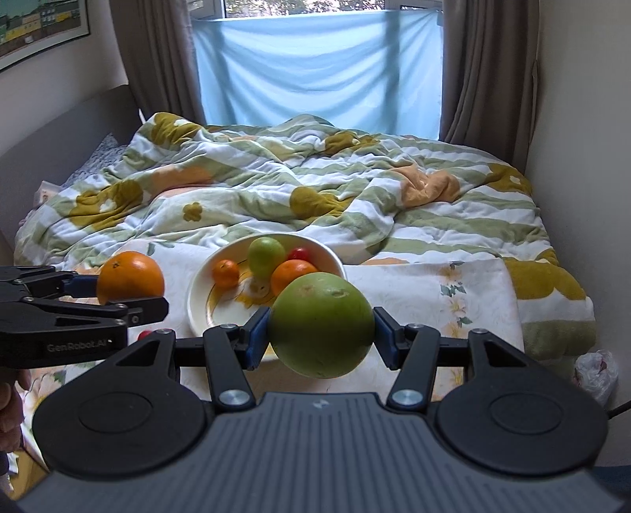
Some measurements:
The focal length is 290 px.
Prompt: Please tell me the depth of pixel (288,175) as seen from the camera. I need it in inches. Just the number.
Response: 33.8

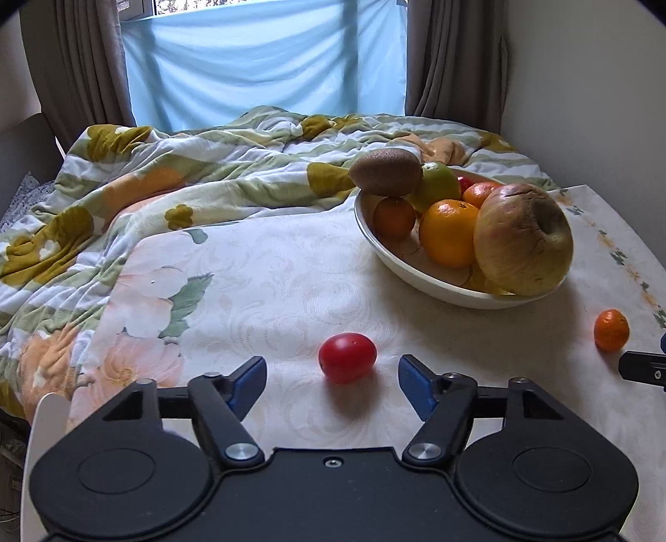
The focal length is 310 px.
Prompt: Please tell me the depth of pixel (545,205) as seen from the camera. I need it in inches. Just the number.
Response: 6.0

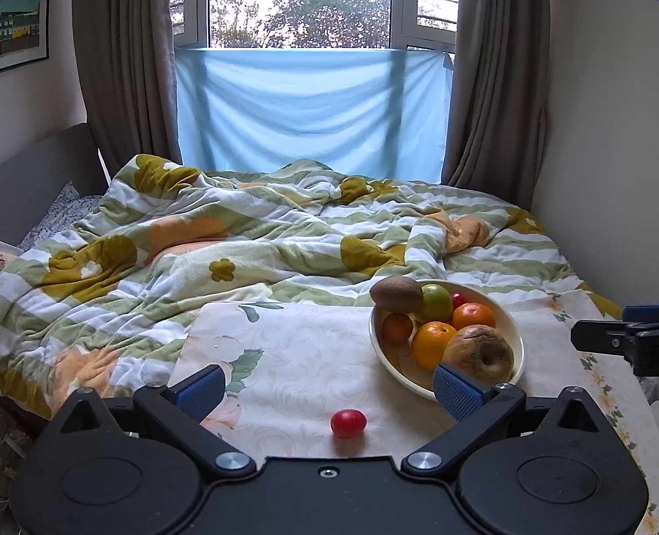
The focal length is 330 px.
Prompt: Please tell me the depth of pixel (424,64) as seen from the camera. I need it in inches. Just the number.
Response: 48.1

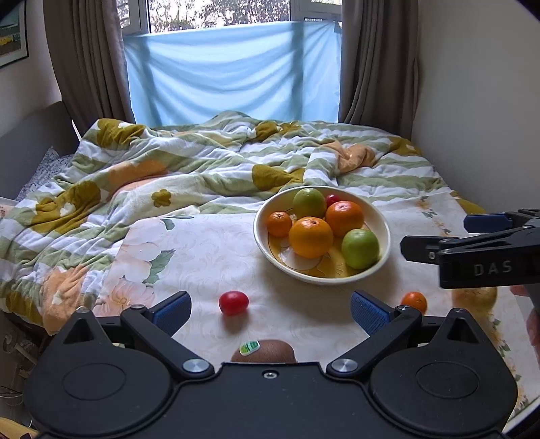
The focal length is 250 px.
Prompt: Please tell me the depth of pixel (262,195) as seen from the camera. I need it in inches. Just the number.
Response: 29.6

